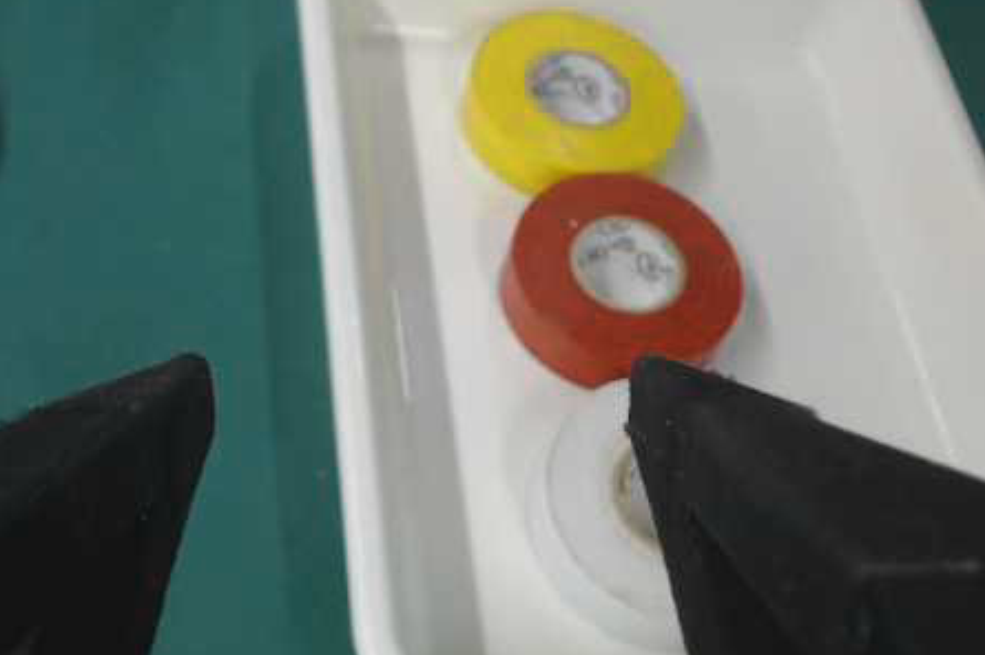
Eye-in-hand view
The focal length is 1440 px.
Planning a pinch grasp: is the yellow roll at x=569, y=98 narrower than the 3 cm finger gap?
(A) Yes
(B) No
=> B
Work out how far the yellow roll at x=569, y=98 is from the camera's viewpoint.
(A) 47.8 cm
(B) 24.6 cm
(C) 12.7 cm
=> A
